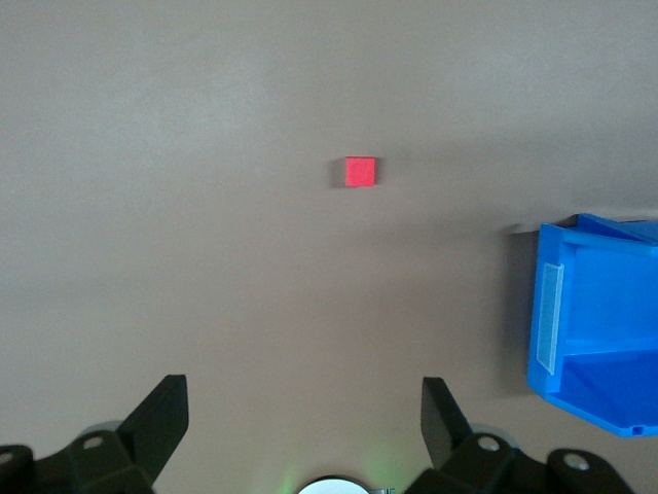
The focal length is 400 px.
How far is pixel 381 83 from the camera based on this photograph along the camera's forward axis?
0.486 meters

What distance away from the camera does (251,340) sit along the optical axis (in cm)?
57.5

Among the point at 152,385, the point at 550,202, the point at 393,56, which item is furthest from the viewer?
the point at 152,385

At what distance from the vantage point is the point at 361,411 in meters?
0.610

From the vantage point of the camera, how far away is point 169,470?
638 millimetres

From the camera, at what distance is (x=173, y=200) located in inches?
20.46

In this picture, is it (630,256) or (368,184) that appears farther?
(630,256)

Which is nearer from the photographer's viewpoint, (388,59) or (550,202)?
(388,59)

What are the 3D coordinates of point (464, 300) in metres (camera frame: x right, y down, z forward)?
(0.187, 0.069, 0.564)

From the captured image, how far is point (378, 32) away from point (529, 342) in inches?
18.59

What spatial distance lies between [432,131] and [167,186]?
34.7 cm

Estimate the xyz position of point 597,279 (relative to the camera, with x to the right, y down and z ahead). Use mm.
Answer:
(376, 40, 559)

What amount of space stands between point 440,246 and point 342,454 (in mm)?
365

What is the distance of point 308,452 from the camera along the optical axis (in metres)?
0.628

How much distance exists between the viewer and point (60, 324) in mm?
565

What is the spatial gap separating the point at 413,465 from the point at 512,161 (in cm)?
48.9

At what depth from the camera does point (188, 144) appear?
0.501 m

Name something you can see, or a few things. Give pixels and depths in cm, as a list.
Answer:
- red cube [361,171]: 49.4 cm
